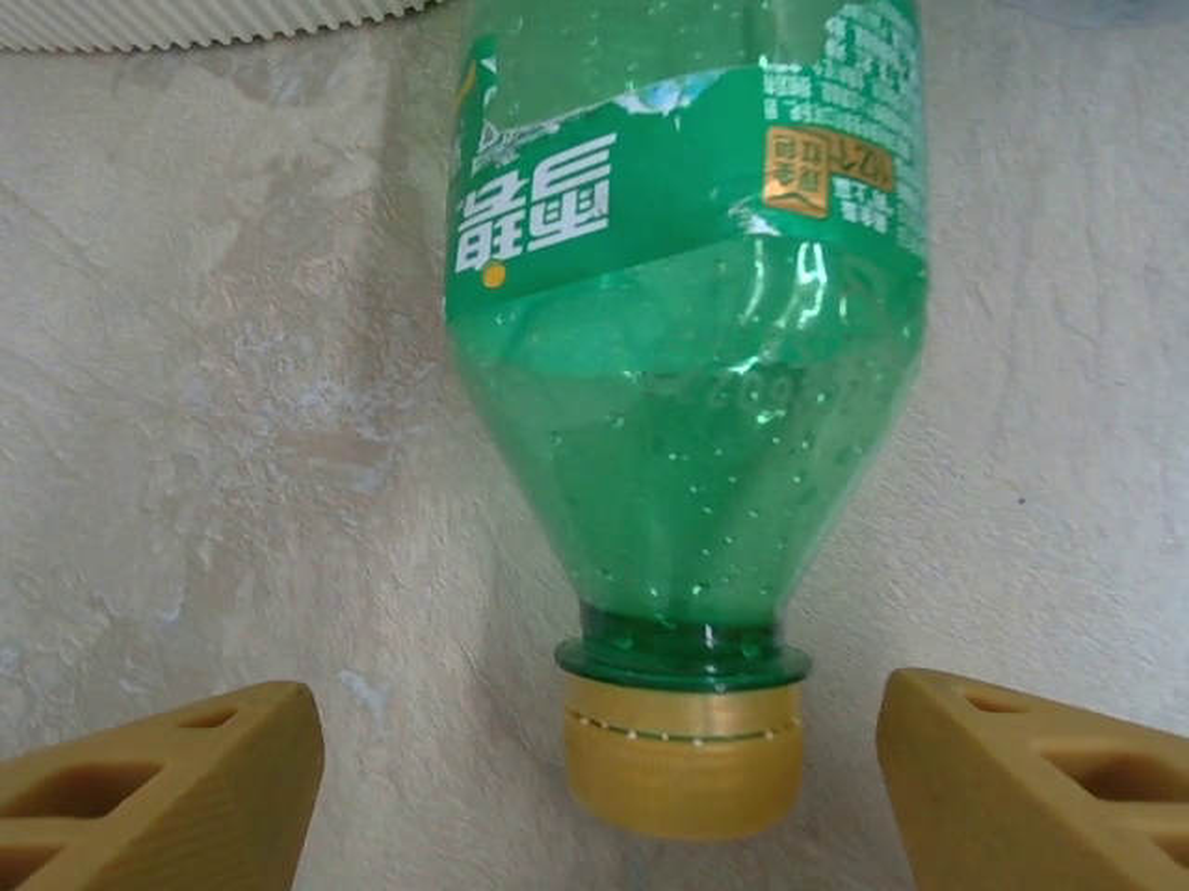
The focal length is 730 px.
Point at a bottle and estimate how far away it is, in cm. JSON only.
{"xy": [688, 249], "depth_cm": 7.1}
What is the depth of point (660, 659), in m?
0.083
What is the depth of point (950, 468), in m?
0.112
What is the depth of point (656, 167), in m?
0.070
